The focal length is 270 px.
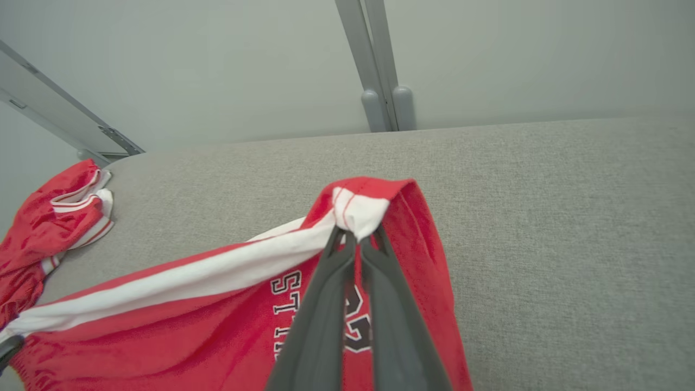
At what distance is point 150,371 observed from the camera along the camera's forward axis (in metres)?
0.19

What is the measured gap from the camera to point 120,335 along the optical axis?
196mm

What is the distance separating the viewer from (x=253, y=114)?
0.71 metres

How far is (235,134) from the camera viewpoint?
805 millimetres

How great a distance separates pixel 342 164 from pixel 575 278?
0.22m

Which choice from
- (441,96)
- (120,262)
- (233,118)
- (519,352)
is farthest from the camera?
(233,118)

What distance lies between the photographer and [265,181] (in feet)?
1.04

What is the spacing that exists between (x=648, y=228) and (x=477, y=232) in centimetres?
11.2

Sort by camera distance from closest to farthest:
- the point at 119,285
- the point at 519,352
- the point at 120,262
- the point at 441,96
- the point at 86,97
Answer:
the point at 519,352, the point at 119,285, the point at 120,262, the point at 441,96, the point at 86,97

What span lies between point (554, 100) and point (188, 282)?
2.038ft

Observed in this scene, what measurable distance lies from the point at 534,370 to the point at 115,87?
3.477ft

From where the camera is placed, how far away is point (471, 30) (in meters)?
0.42

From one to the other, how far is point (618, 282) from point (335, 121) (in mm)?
589

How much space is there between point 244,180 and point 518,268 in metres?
0.29

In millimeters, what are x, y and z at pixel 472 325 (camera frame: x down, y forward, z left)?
(86, 175, -83)

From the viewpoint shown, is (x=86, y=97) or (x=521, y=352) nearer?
(x=521, y=352)

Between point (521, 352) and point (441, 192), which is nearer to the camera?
point (521, 352)

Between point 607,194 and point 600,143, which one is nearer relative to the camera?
point 607,194

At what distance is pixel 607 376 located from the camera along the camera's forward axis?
142 mm

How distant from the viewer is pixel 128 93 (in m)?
0.76

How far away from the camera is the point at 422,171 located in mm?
261

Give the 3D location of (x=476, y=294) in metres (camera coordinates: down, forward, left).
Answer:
(0.069, 0.184, -0.090)

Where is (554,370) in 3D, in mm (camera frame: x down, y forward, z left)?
(103, 150, -121)
